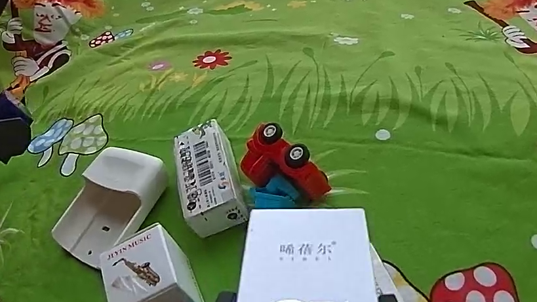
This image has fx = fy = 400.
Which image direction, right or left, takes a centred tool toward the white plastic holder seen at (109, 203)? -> left
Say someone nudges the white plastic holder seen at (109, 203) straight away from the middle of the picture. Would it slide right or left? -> left
